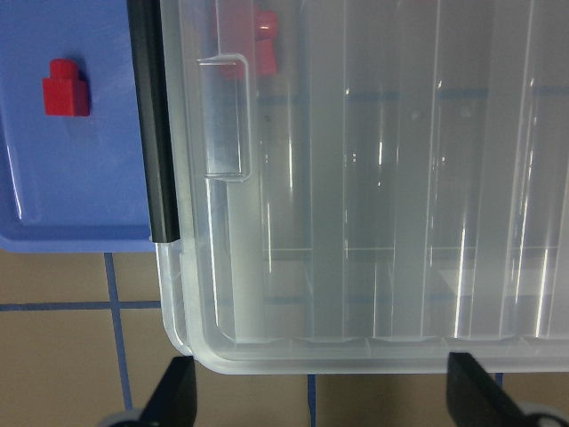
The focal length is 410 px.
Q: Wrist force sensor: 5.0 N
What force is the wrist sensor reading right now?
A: 5.0 N
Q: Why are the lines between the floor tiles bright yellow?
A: They're dark blue, not yellow.
Q: How much further from the lens than the black strip at (153, 133) is the spot at pixel (120, 318)? Give it in millimetres.
A: 229
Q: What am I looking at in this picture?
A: A robot's gripper is above a tan tiled floor with a large clear ribbed plastic object, a black strip along its edge, and a blue surface holding a small red block.
Q: Seen from the camera, which is farther off, the spot at pixel (149, 360) or the spot at pixel (555, 344)?
A: spot at pixel (149, 360)
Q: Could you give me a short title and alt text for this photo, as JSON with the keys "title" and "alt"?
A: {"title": "Clear Plastic and a Red Block", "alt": "A ribbed see-through plastic piece beside a blue surface with a small red block, above a tiled floor"}
